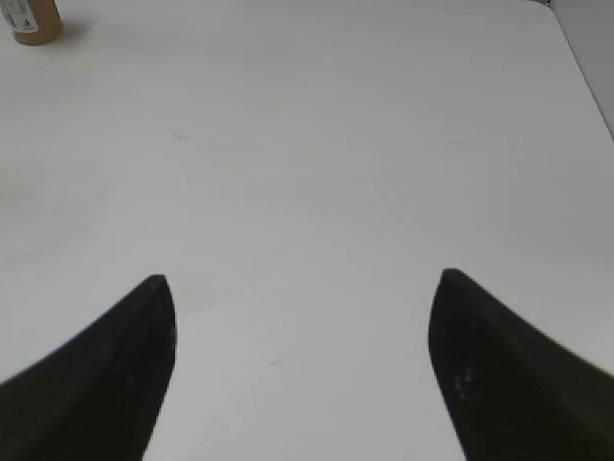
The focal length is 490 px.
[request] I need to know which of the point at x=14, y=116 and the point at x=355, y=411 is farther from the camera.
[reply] It's the point at x=14, y=116.
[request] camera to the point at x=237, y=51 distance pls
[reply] Roughly 0.514 meters.
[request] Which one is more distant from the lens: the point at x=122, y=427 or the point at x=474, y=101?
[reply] The point at x=474, y=101, by depth.
